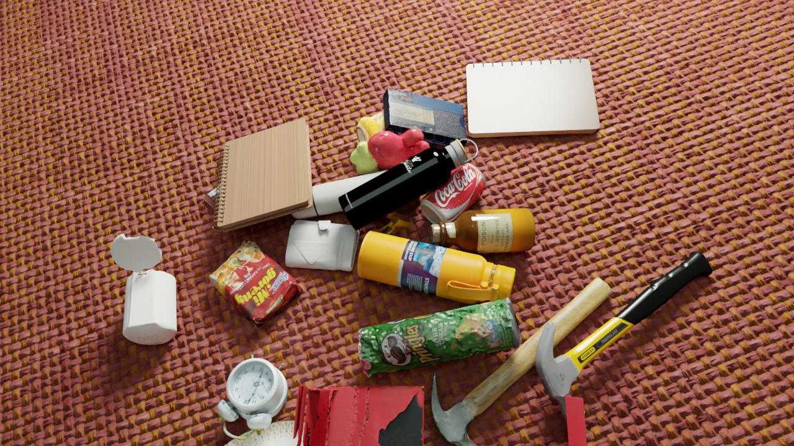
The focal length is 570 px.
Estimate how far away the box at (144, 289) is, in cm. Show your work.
Edges: (139, 235), (155, 344)
Real span across the view ≈ 16.9 cm
Span in the image = √((155 − 139)² + (344 − 235)²) = 110 px
Distance from the camera = focal length × real span ÷ span in the image = 570 × 16.9 ÷ 110 = 87.6 cm
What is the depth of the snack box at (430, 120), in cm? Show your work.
Edges: (383, 110), (466, 129)
Real span across the view ≈ 14.9 cm
Span in the image = √((466 − 383)² + (129 − 110)²) = 85 px
Distance from the camera = focal length × real span ÷ span in the image = 570 × 14.9 ÷ 85 = 99.9 cm
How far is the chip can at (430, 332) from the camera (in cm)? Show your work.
Edges: (358, 353), (517, 321)
Real span across the view ≈ 22.9 cm
Span in the image = √((517 − 358)² + (353 − 321)²) = 162 px
Distance from the camera = focal length × real span ÷ span in the image = 570 × 22.9 ÷ 162 = 80.6 cm
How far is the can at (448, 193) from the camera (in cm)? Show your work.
Edges: (427, 219), (481, 171)
Real span across the view ≈ 11.8 cm
Span in the image = √((481 − 427)² + (219 − 171)²) = 72 px
Distance from the camera = focal length × real span ÷ span in the image = 570 × 11.8 ÷ 72 = 93.4 cm
